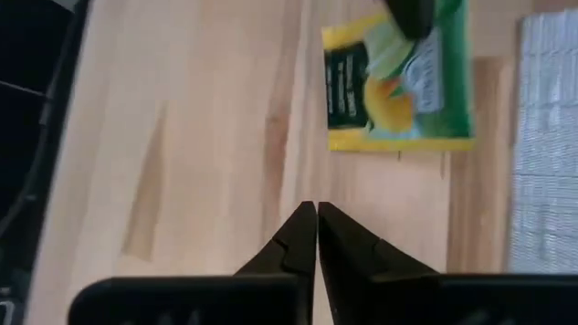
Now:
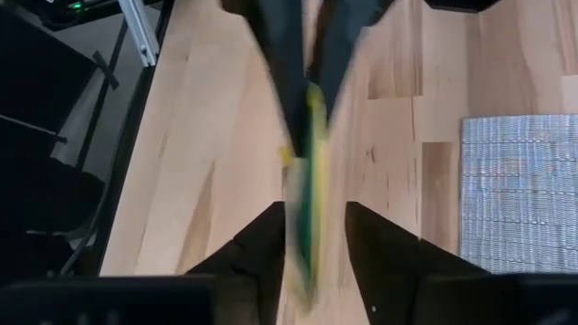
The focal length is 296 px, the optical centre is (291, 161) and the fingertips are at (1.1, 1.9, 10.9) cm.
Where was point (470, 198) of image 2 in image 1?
[531, 142]
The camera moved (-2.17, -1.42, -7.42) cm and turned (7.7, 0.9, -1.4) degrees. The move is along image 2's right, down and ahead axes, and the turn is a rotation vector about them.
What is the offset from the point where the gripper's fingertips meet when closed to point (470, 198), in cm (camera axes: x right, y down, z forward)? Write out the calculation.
Match in image 1: (531, 142)
Lens distortion: small
Corrected for the turn = (531, 142) rotated by (-7.7, -0.9, 1.4) degrees = (524, 188)
Parallax in x = 524 - 470 = 54 px
Pixels from centre = 524 - 291 = 233 px
Depth = (focal length × move right - pixels from centre × move ahead) / parallax = (296 × (-2.17) - 233 × (-7.42)) / 54 = (-642.32 - (-1728.86)) / 54 = 1086.54 / 54 = 20.1 cm
Right of the camera ≈ 12.3 cm
Down from the camera ≈ 2.6 cm
From the fingertips = (right, down, depth) - fingertips = (12.3, 2.6, 20.1) - (1.1, 1.9, 10.9) = (11.2, 0.7, 9.2) cm
If I closed now, would that point be between the fingertips? no
